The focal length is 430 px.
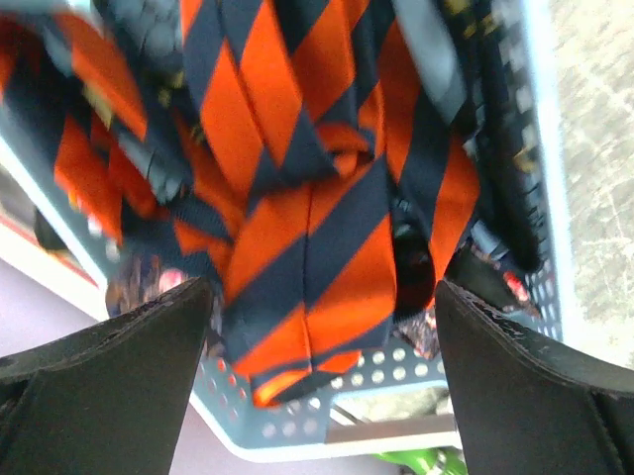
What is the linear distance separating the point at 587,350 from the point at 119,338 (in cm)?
31.4

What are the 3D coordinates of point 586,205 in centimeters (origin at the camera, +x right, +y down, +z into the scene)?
(15.6, -1.9, 23.8)

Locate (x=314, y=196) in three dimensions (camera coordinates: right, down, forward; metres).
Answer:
(-0.001, -0.015, 0.159)

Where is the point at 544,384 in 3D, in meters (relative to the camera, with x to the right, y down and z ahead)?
(0.038, 0.024, 0.069)

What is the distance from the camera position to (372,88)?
15.3cm

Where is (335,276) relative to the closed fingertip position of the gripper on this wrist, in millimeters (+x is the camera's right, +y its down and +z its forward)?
(5, -4, 7)

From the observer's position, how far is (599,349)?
11.42 inches

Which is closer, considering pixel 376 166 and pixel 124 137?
pixel 376 166

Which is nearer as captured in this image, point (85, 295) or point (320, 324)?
point (320, 324)

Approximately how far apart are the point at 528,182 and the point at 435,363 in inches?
5.92

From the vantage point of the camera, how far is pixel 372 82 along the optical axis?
0.501 feet

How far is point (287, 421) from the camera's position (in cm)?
27.9

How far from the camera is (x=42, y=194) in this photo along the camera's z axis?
19.2 cm

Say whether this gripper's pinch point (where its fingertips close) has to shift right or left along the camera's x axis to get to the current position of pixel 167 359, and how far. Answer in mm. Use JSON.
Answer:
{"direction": "left", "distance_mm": 41}

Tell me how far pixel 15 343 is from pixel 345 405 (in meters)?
0.245

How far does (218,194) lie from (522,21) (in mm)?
123

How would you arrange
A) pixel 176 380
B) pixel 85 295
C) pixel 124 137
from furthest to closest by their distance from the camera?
pixel 85 295 > pixel 124 137 > pixel 176 380

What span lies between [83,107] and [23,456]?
137mm

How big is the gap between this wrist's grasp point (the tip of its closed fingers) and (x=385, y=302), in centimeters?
2.5

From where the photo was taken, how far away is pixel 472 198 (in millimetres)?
181

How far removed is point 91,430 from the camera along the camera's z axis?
8.1cm

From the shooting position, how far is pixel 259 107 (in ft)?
0.481

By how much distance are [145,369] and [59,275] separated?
245 mm

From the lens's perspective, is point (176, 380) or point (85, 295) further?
point (85, 295)

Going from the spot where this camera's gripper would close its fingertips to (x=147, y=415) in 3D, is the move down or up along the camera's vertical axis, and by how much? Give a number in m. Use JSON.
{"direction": "down", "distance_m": 0.024}

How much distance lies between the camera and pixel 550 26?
0.196 meters

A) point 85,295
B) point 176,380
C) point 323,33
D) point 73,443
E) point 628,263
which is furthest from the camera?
point 85,295
